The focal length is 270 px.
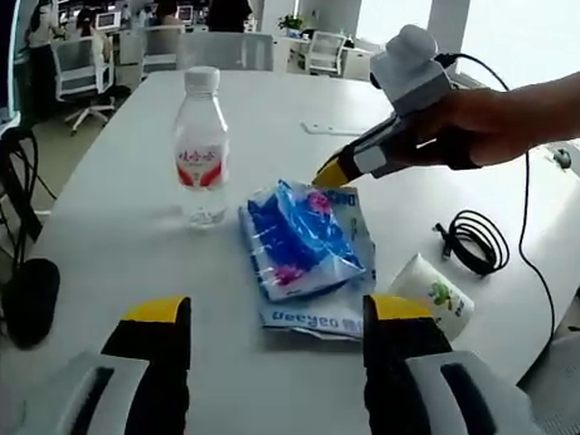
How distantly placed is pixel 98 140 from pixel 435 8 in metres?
3.600

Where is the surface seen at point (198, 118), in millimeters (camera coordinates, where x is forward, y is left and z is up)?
(213, 81, 86)

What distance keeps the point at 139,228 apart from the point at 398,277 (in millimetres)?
294

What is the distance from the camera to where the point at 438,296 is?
0.658 ft

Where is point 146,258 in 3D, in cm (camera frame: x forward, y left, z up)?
(25.1, 15.0, -4.7)

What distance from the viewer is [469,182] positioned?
497 millimetres

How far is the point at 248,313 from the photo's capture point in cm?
23.0

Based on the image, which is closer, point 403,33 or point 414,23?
point 403,33

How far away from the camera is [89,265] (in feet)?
0.732

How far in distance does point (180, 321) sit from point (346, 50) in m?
3.605

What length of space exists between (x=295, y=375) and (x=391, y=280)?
151 mm

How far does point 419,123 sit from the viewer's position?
0.690 ft

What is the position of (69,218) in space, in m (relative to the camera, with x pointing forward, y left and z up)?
(0.260, 0.285, -0.012)

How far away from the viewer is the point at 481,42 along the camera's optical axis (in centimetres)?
180.2

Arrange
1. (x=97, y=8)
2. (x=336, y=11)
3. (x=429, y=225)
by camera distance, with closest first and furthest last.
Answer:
(x=429, y=225)
(x=97, y=8)
(x=336, y=11)

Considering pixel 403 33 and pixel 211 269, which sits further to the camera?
pixel 211 269

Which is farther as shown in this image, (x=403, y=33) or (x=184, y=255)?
(x=184, y=255)

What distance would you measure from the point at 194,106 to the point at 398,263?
0.280m

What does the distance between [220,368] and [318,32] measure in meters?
3.403

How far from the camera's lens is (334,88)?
0.892 meters

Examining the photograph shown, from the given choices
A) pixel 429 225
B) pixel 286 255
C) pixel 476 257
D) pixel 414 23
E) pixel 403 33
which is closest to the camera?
pixel 403 33

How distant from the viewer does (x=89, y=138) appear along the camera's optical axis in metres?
1.756

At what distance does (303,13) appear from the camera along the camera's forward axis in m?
5.321
